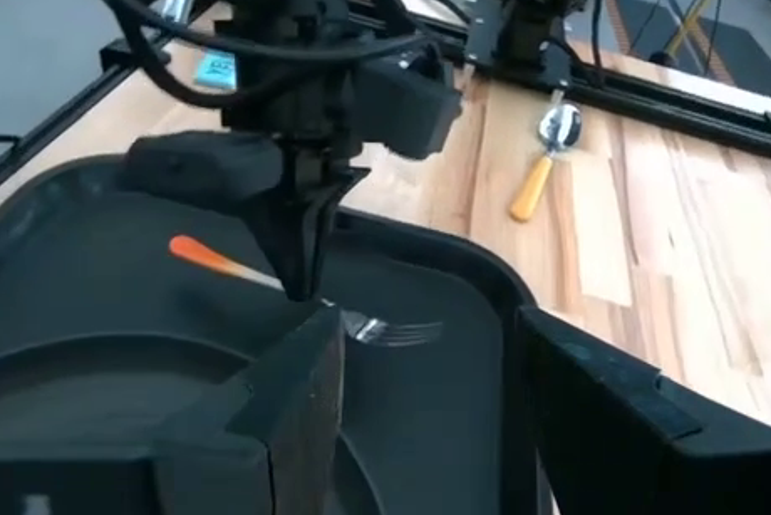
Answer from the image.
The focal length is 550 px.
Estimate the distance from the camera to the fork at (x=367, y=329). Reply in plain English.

Measured from the camera, the fork at (x=367, y=329) is 35.0 cm away.

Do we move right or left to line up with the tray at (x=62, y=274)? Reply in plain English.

Relative to my fingers, the tray at (x=62, y=274) is on my left.

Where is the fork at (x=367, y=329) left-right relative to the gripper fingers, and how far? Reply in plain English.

I need to move sideways to line up with the fork at (x=367, y=329), and the move is 2.2 cm to the left.

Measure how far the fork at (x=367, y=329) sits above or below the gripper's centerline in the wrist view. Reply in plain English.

Measured in the wrist cam image, the fork at (x=367, y=329)'s vertical distance from the end effector's aim line is 12.5 cm down.

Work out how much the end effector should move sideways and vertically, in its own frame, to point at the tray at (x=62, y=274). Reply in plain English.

The sideways and vertical offset from the gripper's axis to the tray at (x=62, y=274) is 20.9 cm to the left and 8.5 cm down.

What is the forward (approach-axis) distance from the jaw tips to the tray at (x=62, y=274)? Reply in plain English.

Along the gripper's pointing direction, the tray at (x=62, y=274) lies ahead of the fingertips by 20.6 cm.

